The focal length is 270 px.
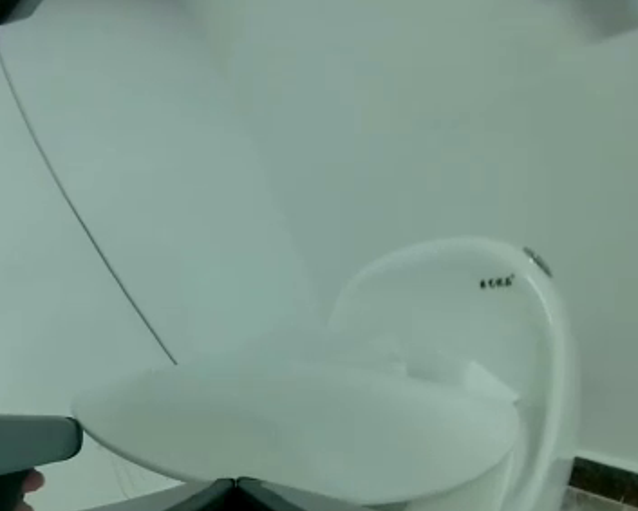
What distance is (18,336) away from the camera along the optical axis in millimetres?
481

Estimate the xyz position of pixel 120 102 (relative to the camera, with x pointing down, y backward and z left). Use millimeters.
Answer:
(-660, -875, 710)

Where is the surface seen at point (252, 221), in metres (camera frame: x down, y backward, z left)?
(-0.141, -1.073, 0.255)

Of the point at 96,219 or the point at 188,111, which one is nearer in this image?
the point at 96,219

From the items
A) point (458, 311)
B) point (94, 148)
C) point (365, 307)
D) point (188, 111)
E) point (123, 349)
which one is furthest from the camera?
point (188, 111)

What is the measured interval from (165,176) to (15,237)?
1.850ft

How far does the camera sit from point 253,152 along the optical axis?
1161 millimetres

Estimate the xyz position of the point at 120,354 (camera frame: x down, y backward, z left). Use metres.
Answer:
(0.287, -0.659, 0.614)

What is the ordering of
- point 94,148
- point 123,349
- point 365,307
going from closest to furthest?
point 365,307 < point 123,349 < point 94,148

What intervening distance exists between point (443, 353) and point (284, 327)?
0.755 metres

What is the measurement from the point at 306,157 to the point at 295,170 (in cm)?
7.7

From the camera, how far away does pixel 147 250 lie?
31.68 inches

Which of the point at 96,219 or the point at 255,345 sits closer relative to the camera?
the point at 96,219

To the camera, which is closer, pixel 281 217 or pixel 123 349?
pixel 123 349

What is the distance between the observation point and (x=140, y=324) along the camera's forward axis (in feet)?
2.382

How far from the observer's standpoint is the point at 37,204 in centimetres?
61.7

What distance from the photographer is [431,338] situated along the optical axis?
1.311ft

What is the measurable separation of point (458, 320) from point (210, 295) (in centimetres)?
77.7

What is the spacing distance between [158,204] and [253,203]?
0.374 m

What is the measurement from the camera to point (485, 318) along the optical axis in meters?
0.334

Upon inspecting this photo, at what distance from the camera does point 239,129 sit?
115.1cm

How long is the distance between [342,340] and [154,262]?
67.7 centimetres

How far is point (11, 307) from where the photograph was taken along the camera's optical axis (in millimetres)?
491
